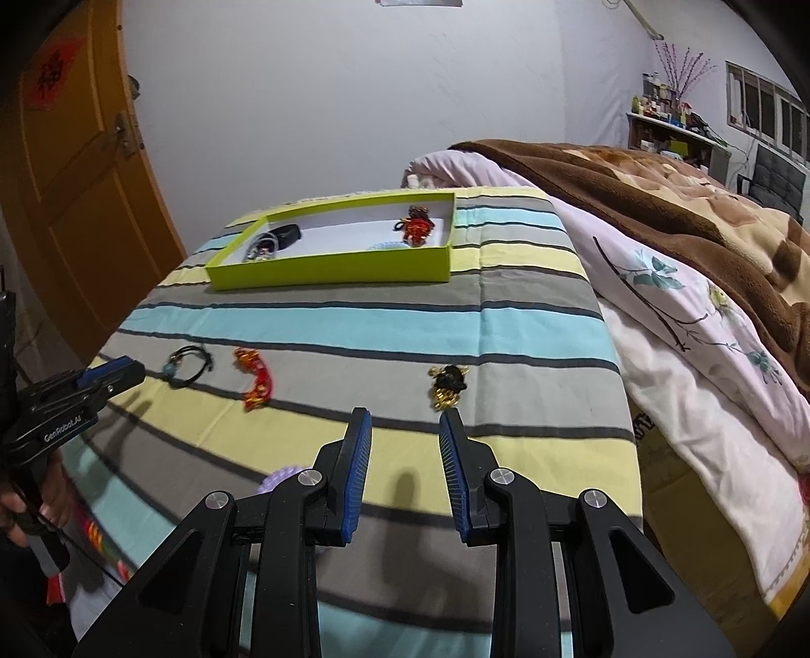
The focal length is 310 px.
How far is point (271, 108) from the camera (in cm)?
94.0
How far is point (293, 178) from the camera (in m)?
1.176
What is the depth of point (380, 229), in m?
0.363
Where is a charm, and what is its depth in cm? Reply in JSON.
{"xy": [448, 385], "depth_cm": 17.6}
